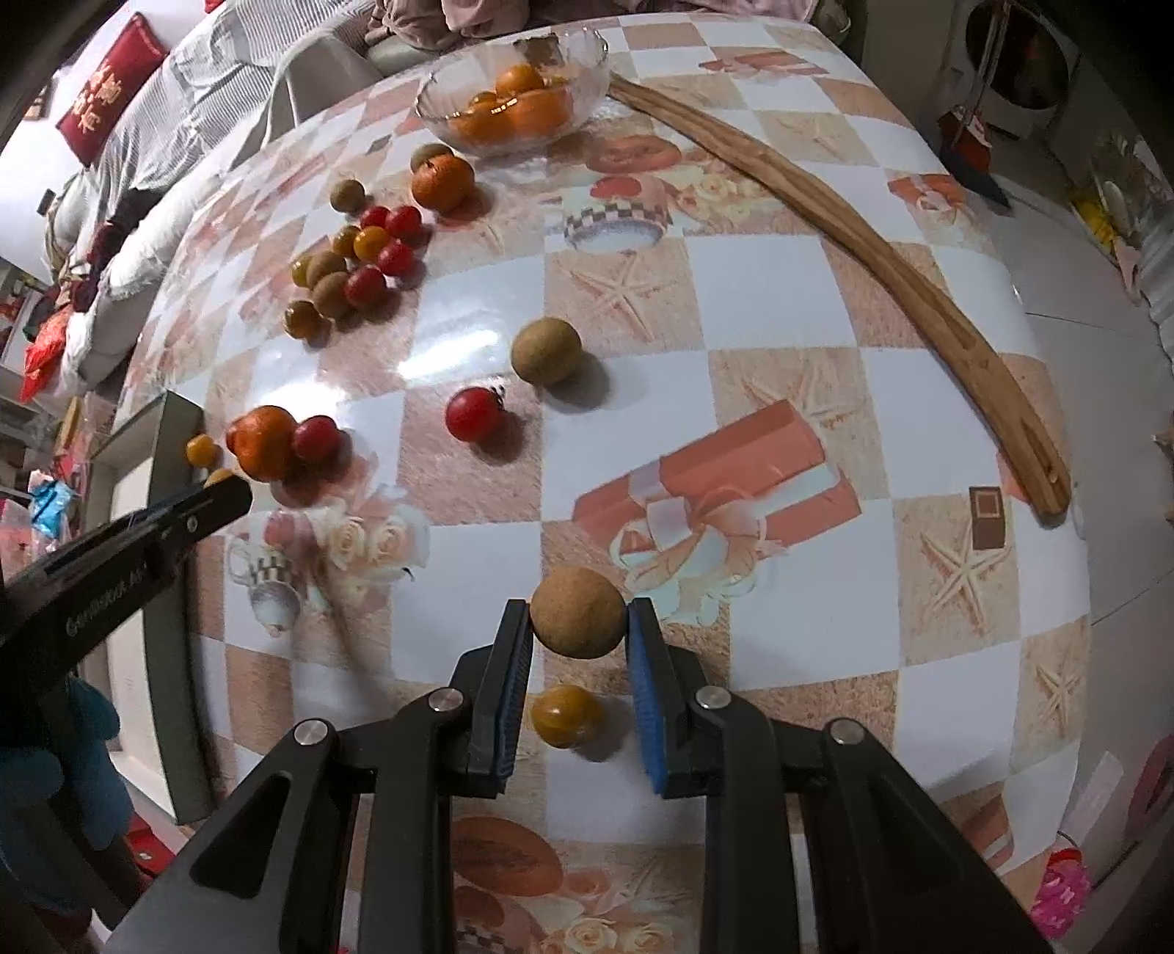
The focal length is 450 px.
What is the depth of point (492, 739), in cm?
6.7
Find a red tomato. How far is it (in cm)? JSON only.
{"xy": [397, 260], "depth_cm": 19.5}
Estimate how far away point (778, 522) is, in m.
0.145
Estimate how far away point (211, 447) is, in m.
0.213
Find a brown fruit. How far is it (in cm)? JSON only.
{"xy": [577, 607], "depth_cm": 10.8}
